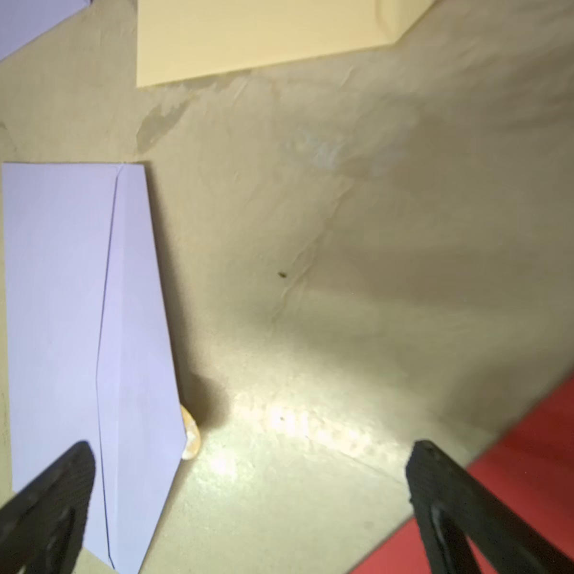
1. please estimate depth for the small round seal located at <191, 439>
160mm
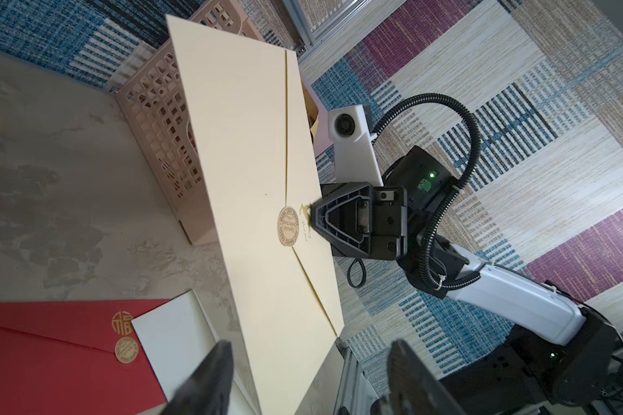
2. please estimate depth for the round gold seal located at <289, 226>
193mm
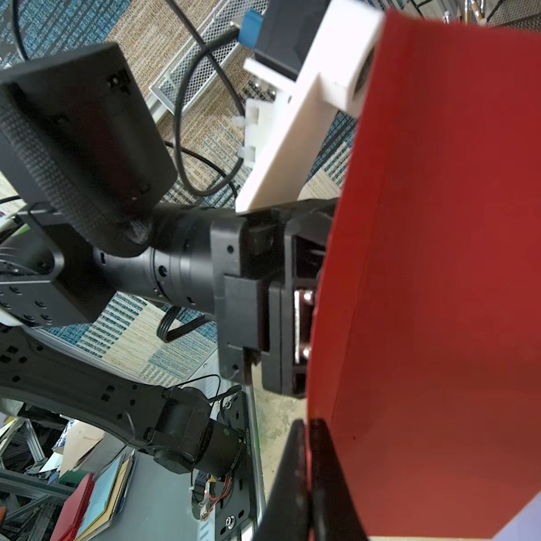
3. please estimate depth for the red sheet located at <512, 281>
81mm
